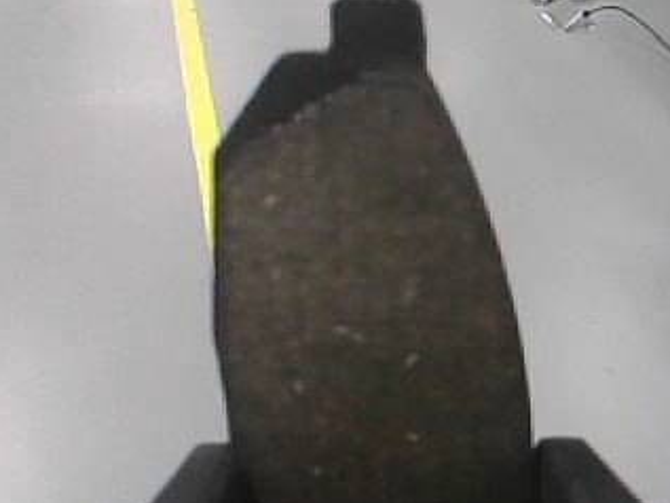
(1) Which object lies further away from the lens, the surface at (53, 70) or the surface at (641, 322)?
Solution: The surface at (53, 70).
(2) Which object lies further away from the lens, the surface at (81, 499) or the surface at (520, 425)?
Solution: The surface at (81, 499).
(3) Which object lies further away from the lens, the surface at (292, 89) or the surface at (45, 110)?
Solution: The surface at (45, 110).
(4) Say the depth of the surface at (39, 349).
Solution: 1.61 m.
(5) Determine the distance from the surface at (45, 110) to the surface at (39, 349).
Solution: 0.77 m.
